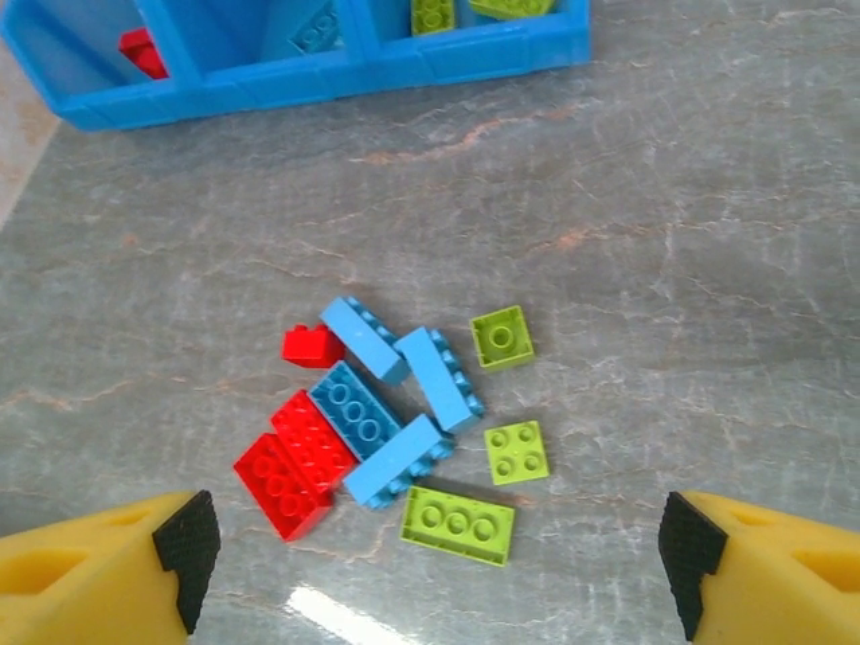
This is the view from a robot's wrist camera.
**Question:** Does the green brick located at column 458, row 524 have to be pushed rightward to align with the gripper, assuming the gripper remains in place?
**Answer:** no

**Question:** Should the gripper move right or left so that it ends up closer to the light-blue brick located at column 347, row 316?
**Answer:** left

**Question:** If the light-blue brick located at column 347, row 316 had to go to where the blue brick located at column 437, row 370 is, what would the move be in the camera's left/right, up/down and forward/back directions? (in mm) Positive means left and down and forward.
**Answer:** -58, 32, -29

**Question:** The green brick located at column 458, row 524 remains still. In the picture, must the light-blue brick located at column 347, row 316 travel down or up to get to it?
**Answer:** down

